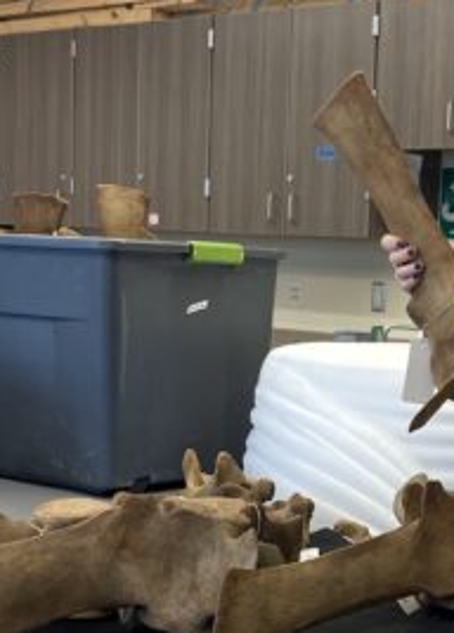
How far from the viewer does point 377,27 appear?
461cm

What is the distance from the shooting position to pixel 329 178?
15.5ft

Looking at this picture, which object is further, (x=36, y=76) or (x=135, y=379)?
(x=36, y=76)

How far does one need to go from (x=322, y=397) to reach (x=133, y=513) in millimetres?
1039

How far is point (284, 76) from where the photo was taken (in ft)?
16.0

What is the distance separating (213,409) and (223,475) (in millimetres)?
868

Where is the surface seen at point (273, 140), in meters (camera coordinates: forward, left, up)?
(4.91, -0.17, 0.62)

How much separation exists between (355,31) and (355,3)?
91 mm

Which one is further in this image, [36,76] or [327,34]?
[36,76]

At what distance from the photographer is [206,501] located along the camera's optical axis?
109 centimetres

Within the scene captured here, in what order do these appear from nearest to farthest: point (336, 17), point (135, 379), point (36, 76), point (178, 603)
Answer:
1. point (178, 603)
2. point (135, 379)
3. point (336, 17)
4. point (36, 76)

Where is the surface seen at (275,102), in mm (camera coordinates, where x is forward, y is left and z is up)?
(4907, -173, 748)

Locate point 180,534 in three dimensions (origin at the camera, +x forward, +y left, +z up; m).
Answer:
(1.04, 0.04, -0.17)

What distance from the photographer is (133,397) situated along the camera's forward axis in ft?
6.40

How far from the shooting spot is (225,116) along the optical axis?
5040mm

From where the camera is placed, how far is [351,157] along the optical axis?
1.23 metres

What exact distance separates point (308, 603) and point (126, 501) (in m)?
0.16

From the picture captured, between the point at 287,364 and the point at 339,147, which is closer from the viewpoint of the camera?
the point at 339,147

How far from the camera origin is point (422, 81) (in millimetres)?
4470

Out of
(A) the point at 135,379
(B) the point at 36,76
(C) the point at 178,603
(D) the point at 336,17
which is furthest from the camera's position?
(B) the point at 36,76

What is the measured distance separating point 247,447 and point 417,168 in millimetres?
2713

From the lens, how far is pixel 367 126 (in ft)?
3.99

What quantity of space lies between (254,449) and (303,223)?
277 cm
